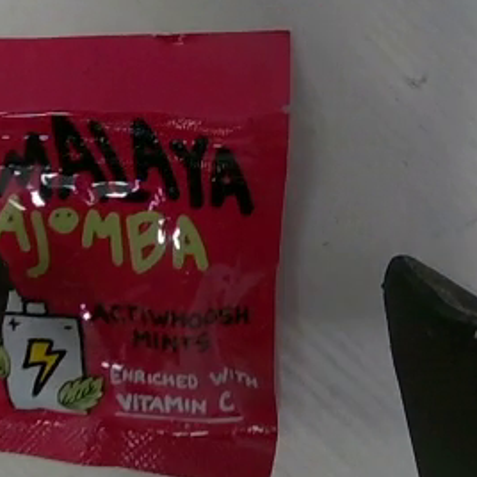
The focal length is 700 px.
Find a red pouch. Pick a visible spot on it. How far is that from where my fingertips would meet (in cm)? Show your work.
Where the fingertips would meet: pixel (193, 270), depth ≈ 14.9 cm
Red pouch: pixel (118, 162), depth ≈ 14.6 cm
Forward = object depth - fingertip depth = 14.6 - 14.9 = -0.3 cm
Right of the fingertips ≈ -1.6 cm
Down from the fingertips ≈ -2.3 cm
Straight-line distance = √(forward² + right² + down²) = √((-0.3)² + (-1.6)² + (-2.3)²) = 2.8 cm
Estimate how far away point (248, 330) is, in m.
0.153
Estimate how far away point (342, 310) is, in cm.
15.8
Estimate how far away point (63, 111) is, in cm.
14.6
